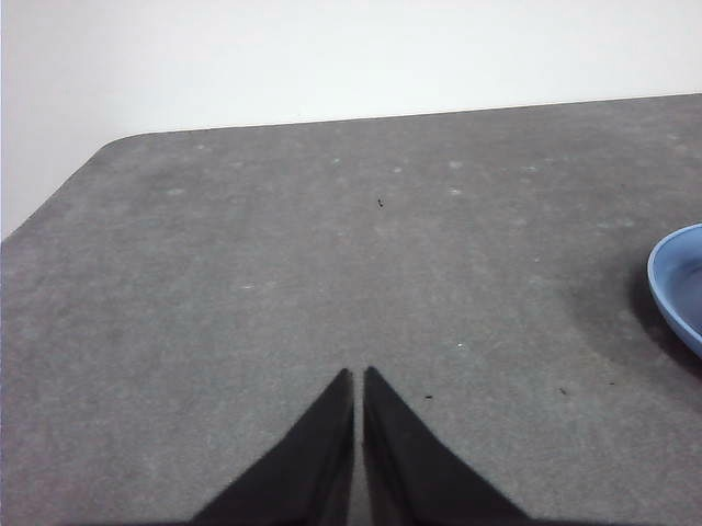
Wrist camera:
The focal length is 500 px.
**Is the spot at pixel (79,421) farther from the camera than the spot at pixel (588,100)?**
No.

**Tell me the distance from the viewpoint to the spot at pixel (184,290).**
37.0 centimeters from the camera.

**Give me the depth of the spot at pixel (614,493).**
That's 22.2 centimeters.

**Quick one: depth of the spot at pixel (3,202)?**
Approximately 71.8 centimeters.

